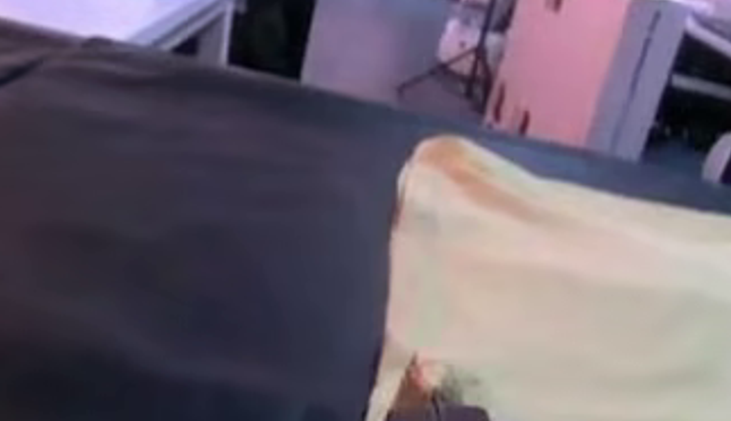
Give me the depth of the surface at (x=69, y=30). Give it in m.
About 0.716 meters.

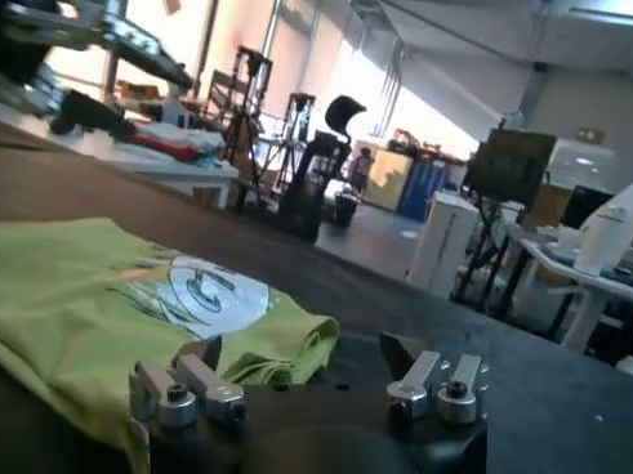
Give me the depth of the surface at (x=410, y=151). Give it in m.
About 6.161 meters.

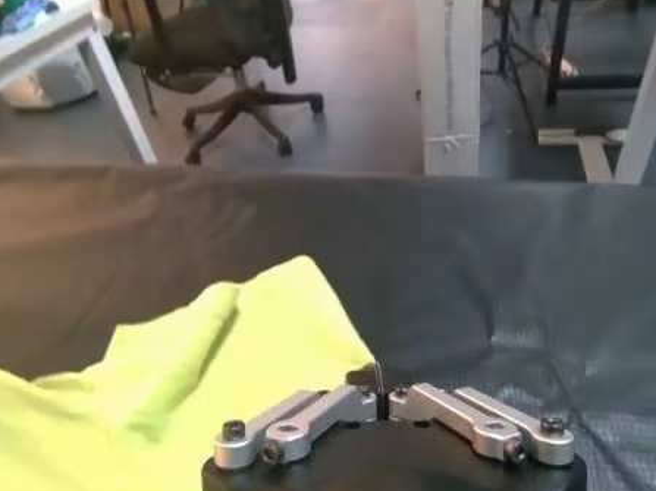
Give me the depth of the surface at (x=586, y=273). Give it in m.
About 0.257 meters.

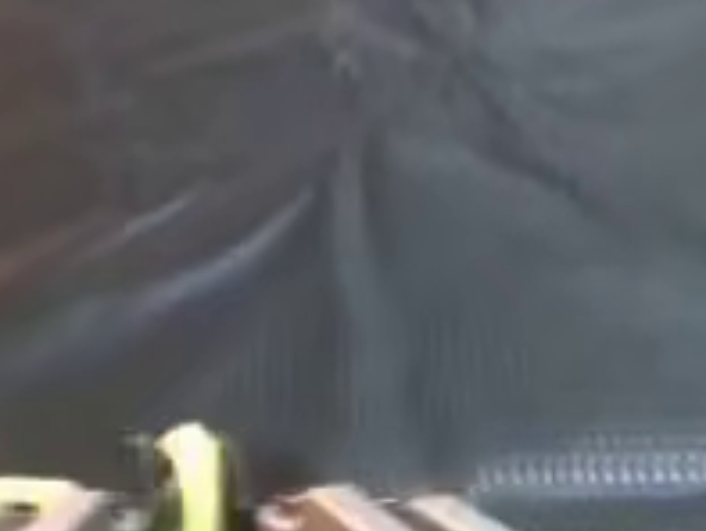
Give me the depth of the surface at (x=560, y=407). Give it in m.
About 0.240 meters.

